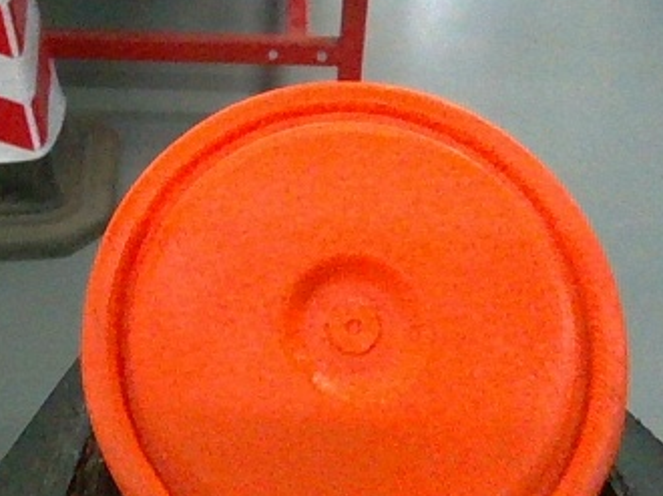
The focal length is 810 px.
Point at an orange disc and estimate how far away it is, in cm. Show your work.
Location: (356, 332)
Edge pixels: (83, 356), (625, 356)
Size in the image = 625 - 83 = 542 px
Physical size ≈ 4.4 cm
Distance from the camera = focal length * physical size / size in the image = 810 * 4.4 / 542 = 6.6 cm
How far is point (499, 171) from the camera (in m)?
0.07
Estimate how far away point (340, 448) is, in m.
0.07
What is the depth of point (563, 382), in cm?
6.6
